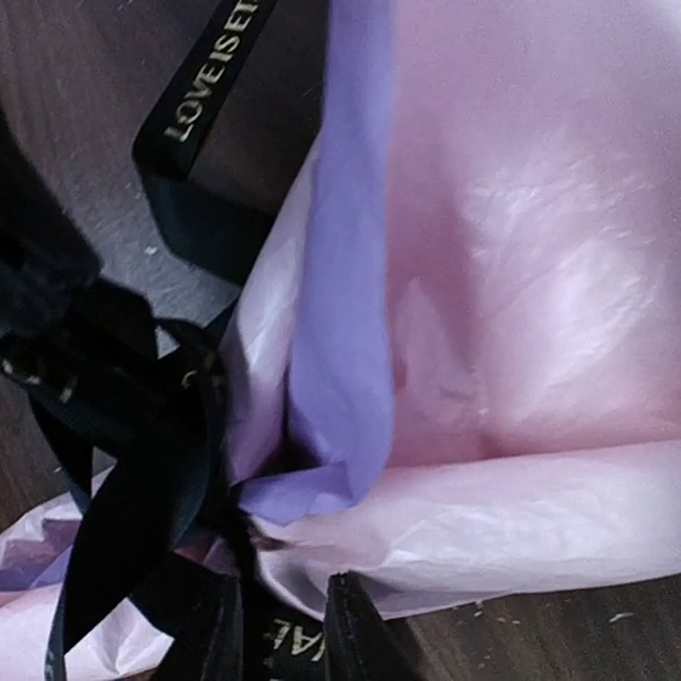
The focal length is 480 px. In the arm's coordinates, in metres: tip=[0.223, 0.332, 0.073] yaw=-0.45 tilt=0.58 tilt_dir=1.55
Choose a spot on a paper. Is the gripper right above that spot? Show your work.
Paper: pixel (524, 327)
Where the gripper would land: (296, 576)
Error right in the picture ≈ 0.053 m
Error up in the picture ≈ 0.056 m
Picture right, in the arm's axes = (cos(yaw), sin(yaw)) = (cos(-0.45), sin(-0.45)) = (0.900, -0.435)
Picture up, in the arm's axes = (-sin(yaw), cos(yaw)) = (0.435, 0.900)
Move = error right × picture right + error up × picture up = 0.053 × (0.900, -0.435) + 0.056 × (0.435, 0.900) = (0.072, 0.027) m
New position = tip + move = (0.223, 0.332) + (0.072, 0.027) = (0.295, 0.359) m
Distance to move = √(0.072² + 0.027²) = 0.077 m
Lined up (within 0.02 m)? 0.077 ≥ 0.02, so no
